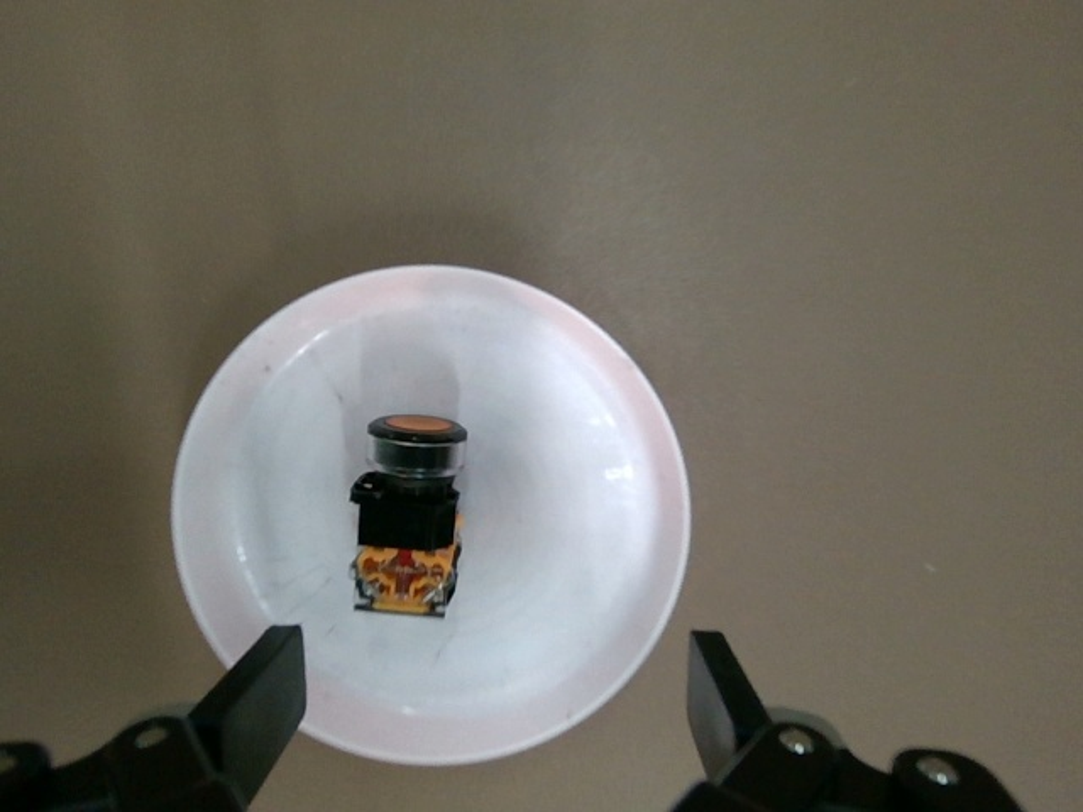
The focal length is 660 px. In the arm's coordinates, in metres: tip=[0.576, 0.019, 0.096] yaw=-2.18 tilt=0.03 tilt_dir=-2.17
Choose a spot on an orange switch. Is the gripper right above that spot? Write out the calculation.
Orange switch: pixel (410, 510)
Going straight down, the gripper lands at: (507, 539)
Error right in the image ≈ -0.032 m
Error up in the image ≈ 0.018 m
Image right, in the arm's axes = (cos(yaw), sin(yaw)) = (cos(-2.18), sin(-2.18)) = (-0.572, -0.820)
Image up, in the arm's axes = (-sin(yaw), cos(yaw)) = (0.820, -0.572)
Move = error right × image right + error up × image up = -0.032 × (-0.572, -0.820) + 0.018 × (0.820, -0.572) = (0.033, 0.016) m
New position = tip + move = (0.576, 0.019) + (0.033, 0.016) = (0.609, 0.035) m
Length of the move = √(0.033² + 0.016²) = 0.037 m
Lined up (within 0.02 m)? 0.037 ≥ 0.02, so no
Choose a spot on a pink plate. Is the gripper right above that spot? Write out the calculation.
Pink plate: pixel (567, 510)
Going straight down, the gripper lands at: (507, 539)
Error right in the image ≈ 0.023 m
Error up in the image ≈ 0.011 m
Image right, in the arm's axes = (cos(yaw), sin(yaw)) = (cos(-2.18), sin(-2.18)) = (-0.572, -0.820)
Image up, in the arm's axes = (-sin(yaw), cos(yaw)) = (0.820, -0.572)
Move = error right × image right + error up × image up = 0.023 × (-0.572, -0.820) + 0.011 × (0.820, -0.572) = (-0.004, -0.025) m
New position = tip + move = (0.576, 0.019) + (-0.004, -0.025) = (0.572, -0.006) m
Length of the move = √((-0.004)² + (-0.025)²) = 0.025 m
Lined up (within 0.02 m)? 0.025 ≥ 0.02, so no
